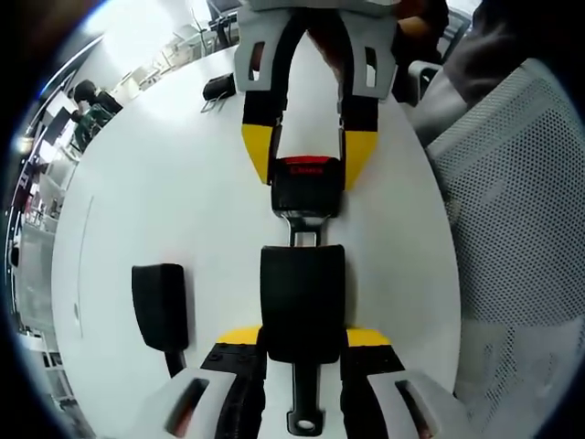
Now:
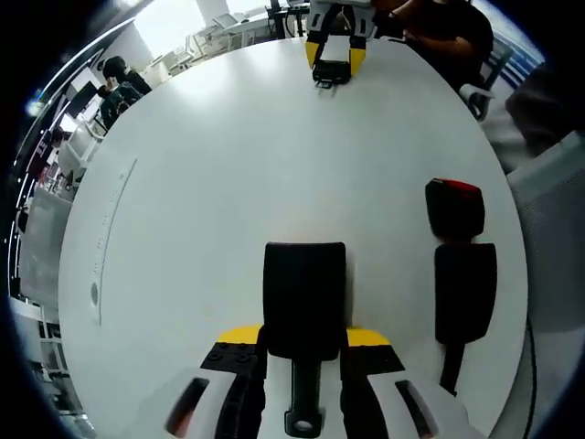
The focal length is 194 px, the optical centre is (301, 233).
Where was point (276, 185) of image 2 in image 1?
[157, 213]
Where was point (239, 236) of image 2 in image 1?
[138, 256]
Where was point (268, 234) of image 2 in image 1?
[151, 254]
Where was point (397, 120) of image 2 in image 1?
hidden
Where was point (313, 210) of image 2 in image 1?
[174, 232]
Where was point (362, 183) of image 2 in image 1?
[211, 200]
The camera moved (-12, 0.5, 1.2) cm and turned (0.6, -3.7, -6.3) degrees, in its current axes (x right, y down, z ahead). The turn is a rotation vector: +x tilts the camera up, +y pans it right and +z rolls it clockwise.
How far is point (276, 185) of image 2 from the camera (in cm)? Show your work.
Match in image 1: (157, 213)
Lens distortion: too large to triangulate
Depth by eye ~ 16.6 cm
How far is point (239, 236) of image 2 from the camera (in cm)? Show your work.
Match in image 1: (138, 256)
Lens distortion: too large to triangulate
Depth by eye ~ 15.7 cm
